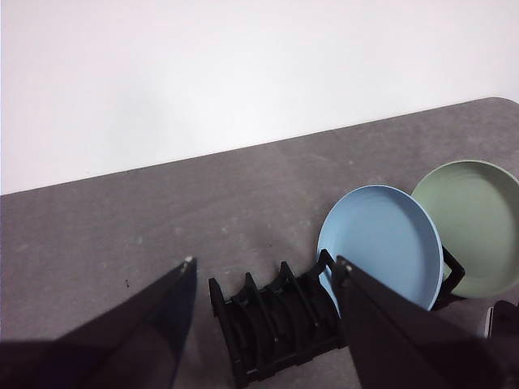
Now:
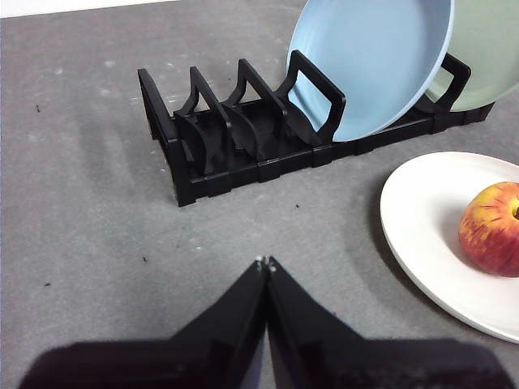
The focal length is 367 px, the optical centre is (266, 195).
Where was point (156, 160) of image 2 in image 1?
[218, 339]
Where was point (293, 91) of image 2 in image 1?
[322, 273]
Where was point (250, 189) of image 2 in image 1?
[289, 372]
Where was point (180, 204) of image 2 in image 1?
[237, 388]
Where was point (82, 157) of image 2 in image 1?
hidden
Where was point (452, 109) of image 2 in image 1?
[453, 293]
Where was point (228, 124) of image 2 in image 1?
[276, 339]
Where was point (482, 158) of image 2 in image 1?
hidden
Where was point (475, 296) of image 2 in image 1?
out of view
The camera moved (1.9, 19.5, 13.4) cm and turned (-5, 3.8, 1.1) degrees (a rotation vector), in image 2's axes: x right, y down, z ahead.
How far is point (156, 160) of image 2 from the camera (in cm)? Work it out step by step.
Match in image 1: (218, 339)
Lens distortion: small
Without the rotation = (218, 339) rotated by (5, -3.8, -1.1) degrees = (197, 306)
Parallax in y = 306 - 160 = 146 px
Pixels from centre = 306 - 195 = 111 px
Depth = (focal length · move down - pixels from centre · move ahead) / parallax = (367 · 19.5 - 111 · 13.4) / 146 = (7156.5 - 1487.4) / 146 = 5669.1 / 146 = 38.8 cm
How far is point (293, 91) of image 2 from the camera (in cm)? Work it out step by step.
Match in image 1: (322, 273)
Lens distortion: small
Without the rotation = (322, 273) rotated by (5, -3.8, -1.1) degrees = (298, 239)
Parallax in y = 239 - 91 = 148 px
Pixels from centre = 239 - 195 = 44 px
Depth = (focal length · move down - pixels from centre · move ahead) / parallax = (367 · 19.5 - 44 · 13.4) / 148 = (7156.5 - 589.6) / 148 = 6566.9 / 148 = 44.4 cm
